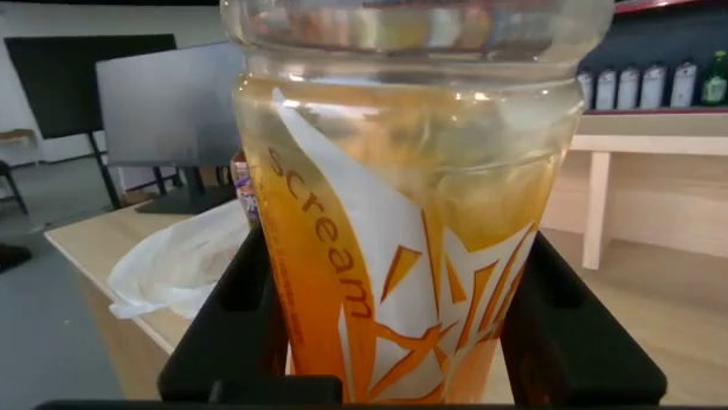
Between point <607, 52> and point <614, 206>, the greater distance from the camera belongs to point <607, 52>.
Taking point <126, 225> as the reference, point <47, 308> is farther away by 1.19 m.
The straight-line distance between point <670, 166> and point <680, 270> is 0.13 m.
Measured in 3D, the distance from point <607, 52> to point <126, 225> is 2.10 m.
The distance from the camera to point <680, 270> is 0.47 m.
In this image, the depth of point <174, 205> is roughly 1.02 m.
The distance of point <174, 205> from point <47, 308> is about 1.78 m.
